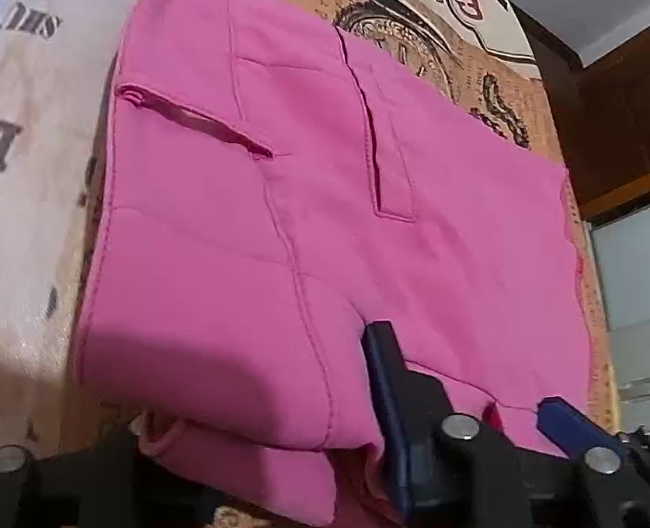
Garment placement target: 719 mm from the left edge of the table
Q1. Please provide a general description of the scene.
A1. A stitched fabric garment lies on a surface decorated with printed lettering and vintage-style motifs. Gripper parts with round metal fasteners are visible along the lower edge, with the jaws at the lower right against the fabric. Part of a room, including a dark brown area, can be seen at the upper right.

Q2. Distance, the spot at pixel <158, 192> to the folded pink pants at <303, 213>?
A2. 4.7 cm

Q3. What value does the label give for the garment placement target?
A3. The label gives a value of 719 mm.

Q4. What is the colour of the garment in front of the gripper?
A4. The garment is pink.

